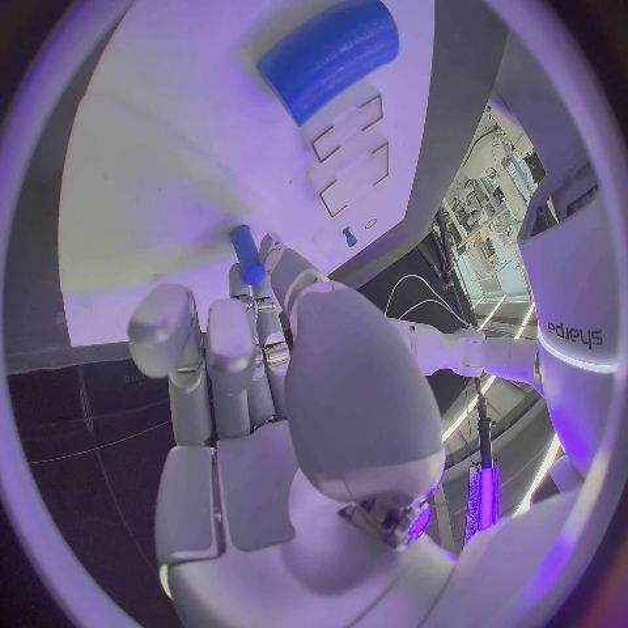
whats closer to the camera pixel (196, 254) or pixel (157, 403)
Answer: Pixel (196, 254)
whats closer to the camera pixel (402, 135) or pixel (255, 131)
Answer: Pixel (255, 131)
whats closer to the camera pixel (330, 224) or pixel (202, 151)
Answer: Pixel (202, 151)
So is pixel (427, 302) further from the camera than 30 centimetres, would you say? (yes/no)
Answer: Yes
